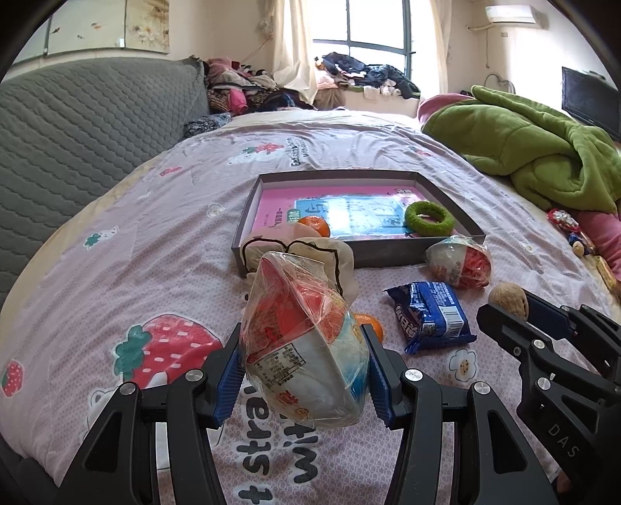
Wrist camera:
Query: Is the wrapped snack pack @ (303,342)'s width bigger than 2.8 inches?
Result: no
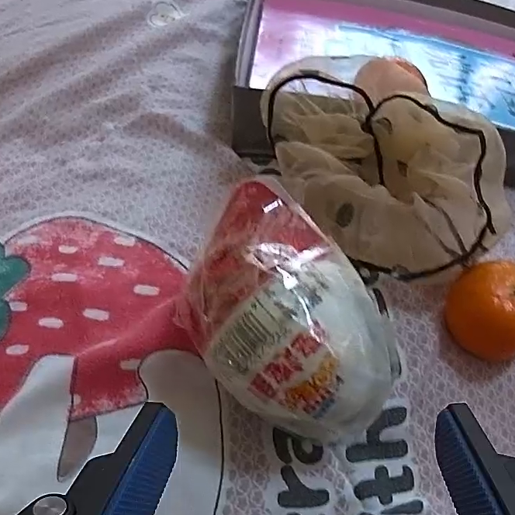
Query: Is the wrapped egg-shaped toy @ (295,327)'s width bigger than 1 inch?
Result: yes
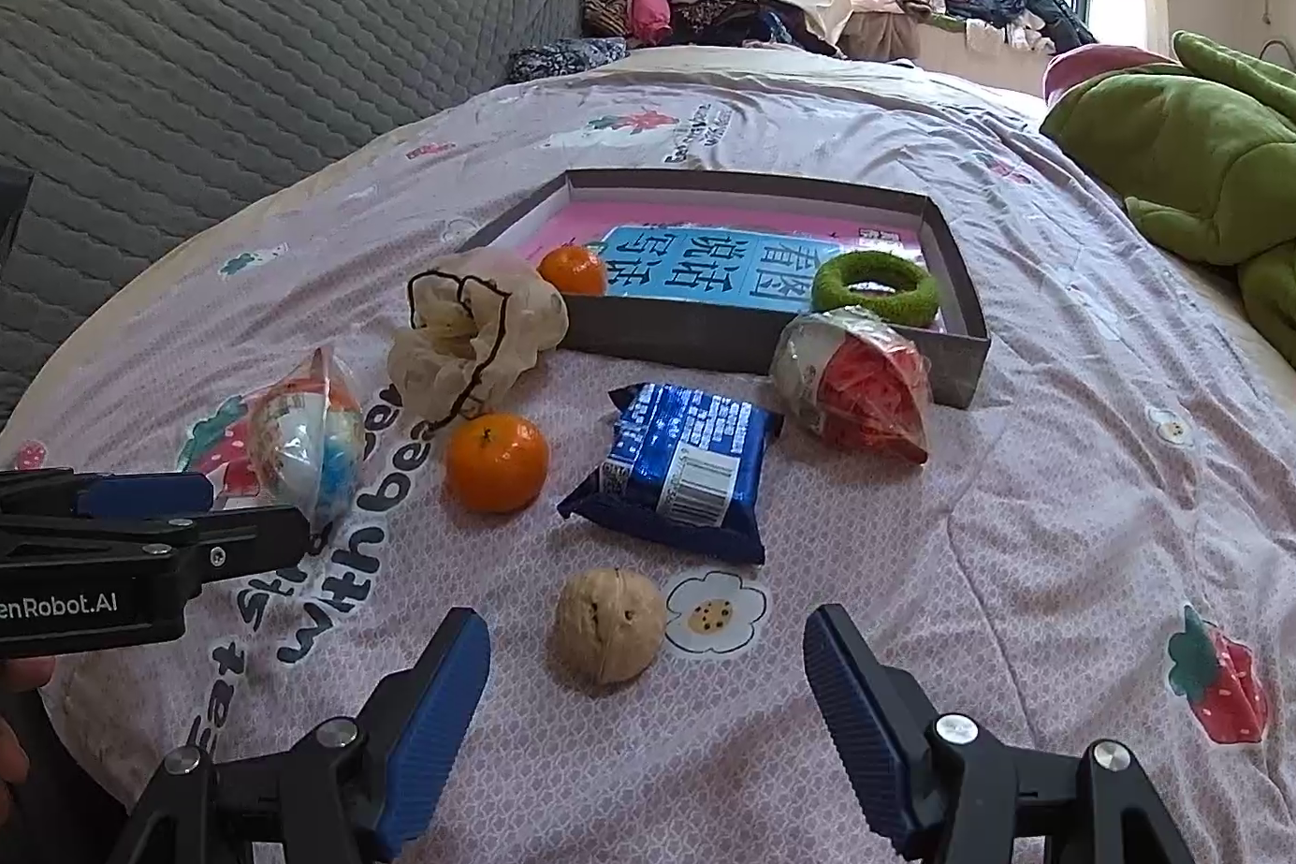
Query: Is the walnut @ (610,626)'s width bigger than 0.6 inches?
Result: yes
